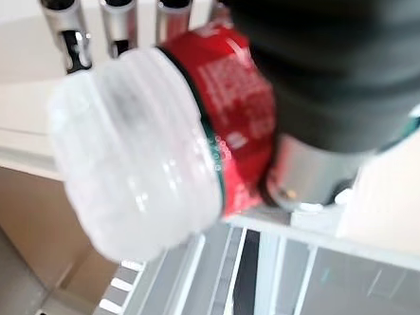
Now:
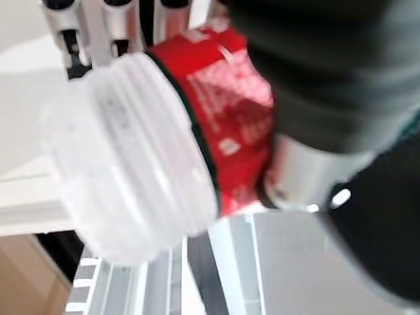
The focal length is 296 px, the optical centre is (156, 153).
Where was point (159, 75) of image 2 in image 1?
moved
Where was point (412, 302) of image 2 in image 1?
out of view
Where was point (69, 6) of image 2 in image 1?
on the gripper
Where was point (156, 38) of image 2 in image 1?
on the gripper
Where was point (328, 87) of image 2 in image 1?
on the gripper
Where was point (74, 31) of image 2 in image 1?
on the gripper
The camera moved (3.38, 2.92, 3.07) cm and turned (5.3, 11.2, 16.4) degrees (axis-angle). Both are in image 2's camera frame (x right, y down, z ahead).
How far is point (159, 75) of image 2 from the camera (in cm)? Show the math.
In image 1: it moved, so can't triangulate
Depth by eye: about 9.3 cm
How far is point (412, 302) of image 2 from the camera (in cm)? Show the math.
In image 1: out of view, so can't triangulate
Depth by eye: about 12.2 cm
